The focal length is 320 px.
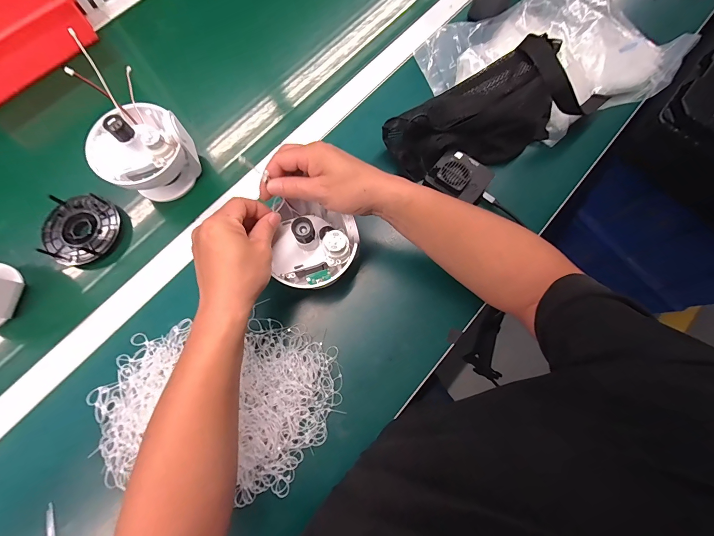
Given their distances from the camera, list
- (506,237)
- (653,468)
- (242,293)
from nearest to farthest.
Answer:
(653,468) → (242,293) → (506,237)

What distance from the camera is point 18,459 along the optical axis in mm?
372

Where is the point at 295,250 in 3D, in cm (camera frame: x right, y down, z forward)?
(-7.3, -2.1, 38.3)

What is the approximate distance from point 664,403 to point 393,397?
0.262m

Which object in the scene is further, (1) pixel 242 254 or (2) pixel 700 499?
(1) pixel 242 254

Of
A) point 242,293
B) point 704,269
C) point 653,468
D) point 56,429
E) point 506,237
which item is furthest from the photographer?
point 704,269

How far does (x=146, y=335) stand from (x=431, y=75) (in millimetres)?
572

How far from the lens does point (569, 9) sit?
504 mm

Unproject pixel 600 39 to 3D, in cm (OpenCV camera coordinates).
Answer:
(37.5, -35.1, 49.2)

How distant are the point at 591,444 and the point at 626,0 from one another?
75.9 centimetres

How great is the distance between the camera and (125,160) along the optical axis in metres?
0.416

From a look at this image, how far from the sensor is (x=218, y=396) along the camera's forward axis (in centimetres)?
27.8

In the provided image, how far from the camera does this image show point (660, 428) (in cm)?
19.9

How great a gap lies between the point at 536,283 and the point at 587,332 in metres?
0.068

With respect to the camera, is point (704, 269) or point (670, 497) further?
point (704, 269)

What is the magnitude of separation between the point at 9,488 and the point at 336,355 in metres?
0.398

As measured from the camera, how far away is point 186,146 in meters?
0.427

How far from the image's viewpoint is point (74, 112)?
58.3 cm

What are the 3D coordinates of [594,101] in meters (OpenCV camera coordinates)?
(0.356, -0.249, 0.480)

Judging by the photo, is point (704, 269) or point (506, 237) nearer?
point (506, 237)

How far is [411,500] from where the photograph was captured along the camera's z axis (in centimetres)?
25.5

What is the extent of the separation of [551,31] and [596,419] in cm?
57.7

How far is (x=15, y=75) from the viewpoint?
1.656 feet
